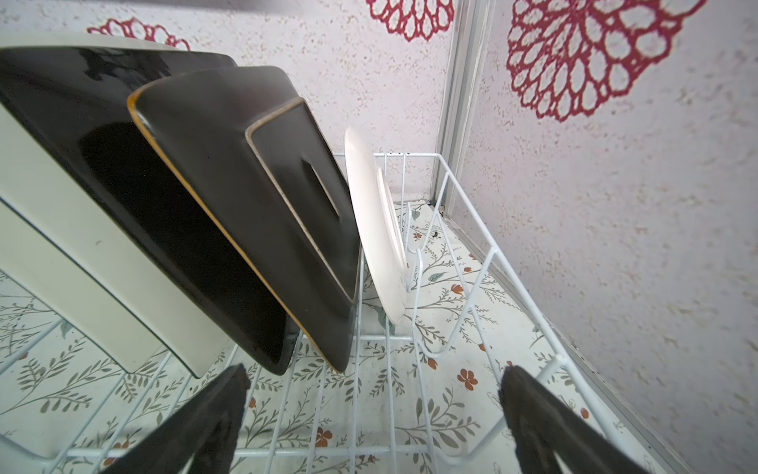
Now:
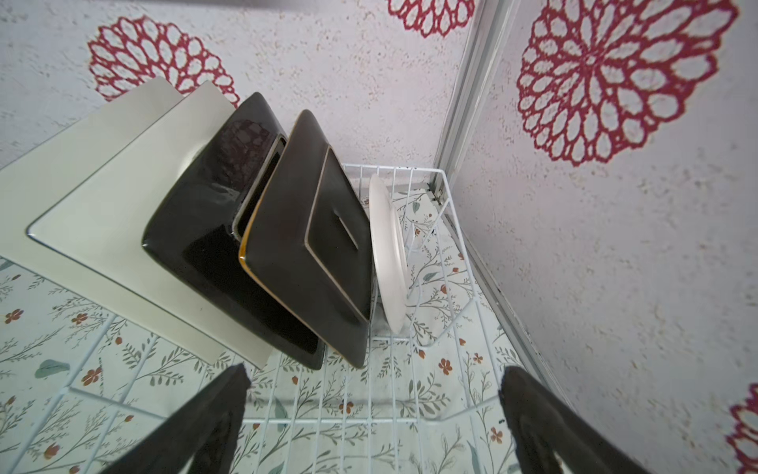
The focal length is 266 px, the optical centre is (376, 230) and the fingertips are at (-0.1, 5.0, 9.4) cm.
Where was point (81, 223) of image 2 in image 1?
out of view
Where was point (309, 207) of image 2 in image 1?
[257, 112]
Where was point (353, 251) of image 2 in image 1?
[332, 216]
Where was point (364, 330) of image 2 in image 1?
[348, 325]
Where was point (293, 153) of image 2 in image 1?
[245, 72]
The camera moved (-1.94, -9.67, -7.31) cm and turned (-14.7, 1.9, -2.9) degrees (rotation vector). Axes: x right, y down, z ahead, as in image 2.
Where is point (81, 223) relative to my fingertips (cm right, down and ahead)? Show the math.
Match in image 1: out of view, so can't triangulate
Estimated depth: about 15.8 cm
Right of the camera = (x - centre x) * depth / focal length = (81 - 376) * 15.8 / 266 = -17.5 cm
Down from the camera = (y - centre y) * depth / focal length = (223 - 230) * 15.8 / 266 = -0.4 cm
Offset = (right, down, depth) - fingertips = (-17.5, -0.4, 15.8) - (-0.1, 5.0, 9.4) = (-17.4, -5.4, 6.4) cm
If I closed now, would that point be between the fingertips? no
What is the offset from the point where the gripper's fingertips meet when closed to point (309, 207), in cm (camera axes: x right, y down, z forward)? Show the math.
Match in image 1: (257, 112)
Lens distortion: small
Corrected for the turn = (257, 112) rotated by (14.7, -1.9, 2.9) degrees = (233, 6)
Disparity in y = 6 - 207 = -201 px
Pixels from centre = 6 - 230 = -224 px
Depth = (focal length * move down - pixels from centre * move ahead) / disparity = (266 * (-9.67) - (-224) * (-7.31)) / (-201) = (-2572.22 - 1637.44) / (-201) = -4209.66 / (-201) = 20.9 cm
Right of the camera = (x - centre x) * depth / focal length = (309 - 376) * 20.9 / 266 = -5.3 cm
Down from the camera = (y - centre y) * depth / focal length = (207 - 230) * 20.9 / 266 = -1.8 cm
Offset = (right, down, depth) - fingertips = (-5.3, -1.8, 20.9) - (-0.1, 5.0, 9.4) = (-5.2, -6.8, 11.5) cm
If I closed now, would that point be between the fingertips? no
